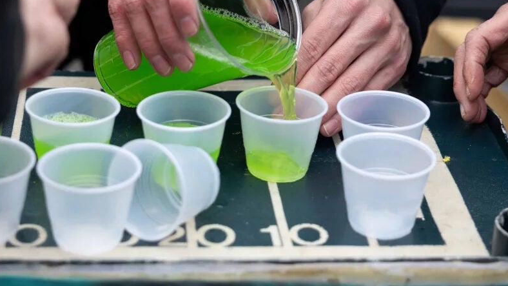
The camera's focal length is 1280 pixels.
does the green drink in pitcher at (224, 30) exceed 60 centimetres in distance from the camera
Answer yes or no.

Yes.

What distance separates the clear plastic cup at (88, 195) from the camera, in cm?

75.2 centimetres.

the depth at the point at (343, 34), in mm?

962 millimetres.

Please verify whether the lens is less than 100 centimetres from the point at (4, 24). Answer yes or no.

Yes.

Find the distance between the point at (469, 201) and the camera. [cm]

85.2 centimetres.

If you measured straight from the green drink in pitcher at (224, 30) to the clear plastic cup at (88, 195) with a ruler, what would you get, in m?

0.194 metres.

